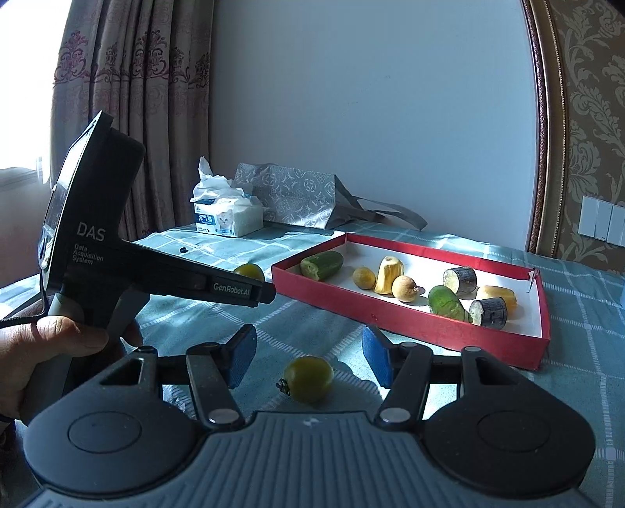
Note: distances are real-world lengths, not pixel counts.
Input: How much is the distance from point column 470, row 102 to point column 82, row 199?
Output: About 31.7 in apart.
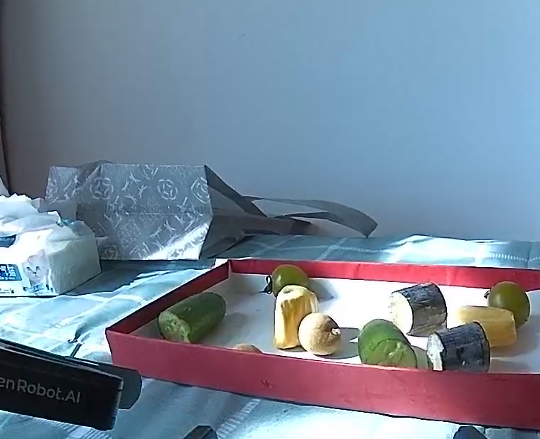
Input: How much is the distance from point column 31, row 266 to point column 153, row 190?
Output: About 7.2 in apart.
